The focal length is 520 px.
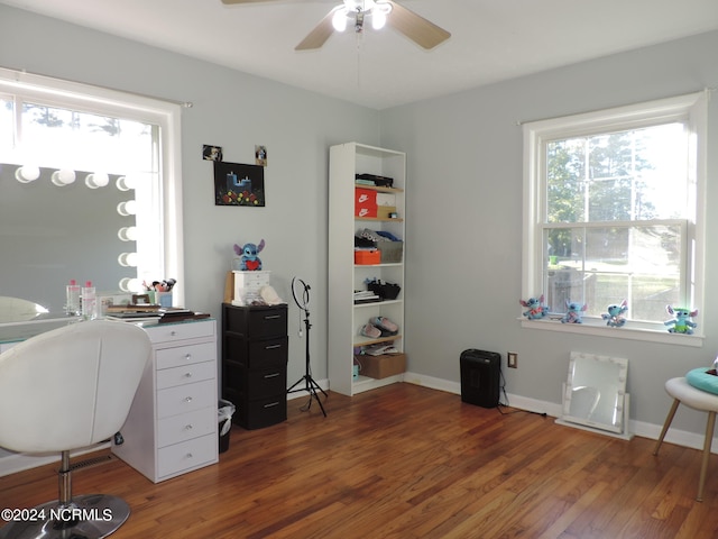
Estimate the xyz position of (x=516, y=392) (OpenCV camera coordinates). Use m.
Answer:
(1.25, 0.97, 4.12)

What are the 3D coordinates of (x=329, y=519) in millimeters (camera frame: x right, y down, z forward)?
(-137, 1150, 2398)

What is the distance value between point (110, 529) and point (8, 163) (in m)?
2.07

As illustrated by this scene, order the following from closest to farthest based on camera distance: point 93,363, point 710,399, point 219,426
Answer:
point 93,363 < point 710,399 < point 219,426

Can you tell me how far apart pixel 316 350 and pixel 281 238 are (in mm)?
1036

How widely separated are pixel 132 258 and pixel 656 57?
366 centimetres

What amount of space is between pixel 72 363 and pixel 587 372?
3.23m

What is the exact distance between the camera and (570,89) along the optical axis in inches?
148

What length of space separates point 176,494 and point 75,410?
0.83 m

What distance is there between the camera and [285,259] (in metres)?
4.24

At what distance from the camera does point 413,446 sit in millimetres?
3293

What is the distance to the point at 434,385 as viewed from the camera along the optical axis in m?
4.63

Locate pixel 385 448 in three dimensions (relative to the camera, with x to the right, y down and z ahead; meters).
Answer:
(0.16, 1.12, 3.26)

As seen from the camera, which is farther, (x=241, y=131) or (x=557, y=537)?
(x=241, y=131)

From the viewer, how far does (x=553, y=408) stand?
3883 mm

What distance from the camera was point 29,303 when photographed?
2984mm

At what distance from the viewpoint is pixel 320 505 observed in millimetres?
2523

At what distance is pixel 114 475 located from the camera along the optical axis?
112 inches

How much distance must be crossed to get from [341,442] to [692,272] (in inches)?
97.6

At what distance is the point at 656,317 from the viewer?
11.5 feet

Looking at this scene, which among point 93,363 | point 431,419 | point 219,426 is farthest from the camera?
point 431,419

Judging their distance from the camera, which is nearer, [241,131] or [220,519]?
[220,519]
